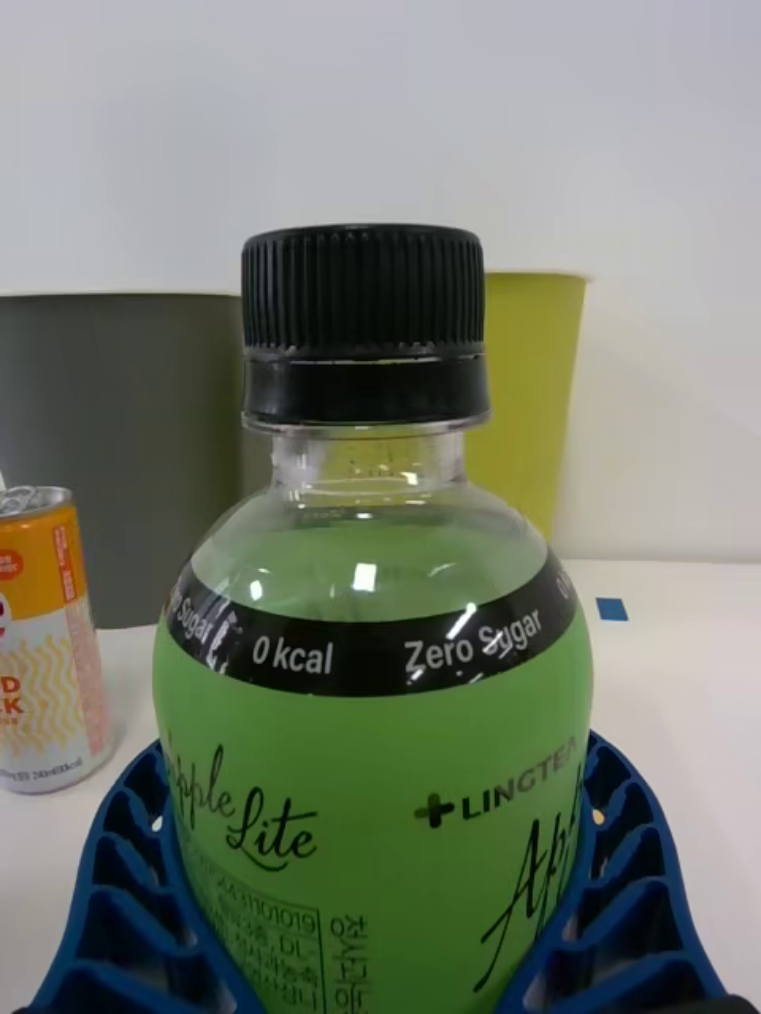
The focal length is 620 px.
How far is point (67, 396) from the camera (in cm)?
38.4
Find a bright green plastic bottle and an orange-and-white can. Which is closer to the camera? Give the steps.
Bright green plastic bottle: pixel (373, 723), depth ≈ 10.9 cm
Orange-and-white can: pixel (54, 716), depth ≈ 27.4 cm
Compare the depths: 10.9 < 27.4
Answer: bright green plastic bottle
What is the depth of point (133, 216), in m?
0.518
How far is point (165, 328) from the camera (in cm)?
39.1
